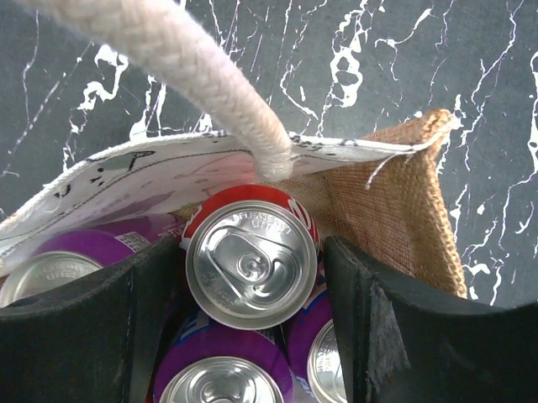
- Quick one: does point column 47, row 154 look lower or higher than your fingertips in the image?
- Higher.
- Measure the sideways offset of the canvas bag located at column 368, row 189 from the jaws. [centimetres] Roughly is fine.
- Right 5 centimetres.
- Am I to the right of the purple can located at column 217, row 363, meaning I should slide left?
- Yes.
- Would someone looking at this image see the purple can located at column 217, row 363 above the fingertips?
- No.
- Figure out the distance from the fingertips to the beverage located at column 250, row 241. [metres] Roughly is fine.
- 0.02 metres.
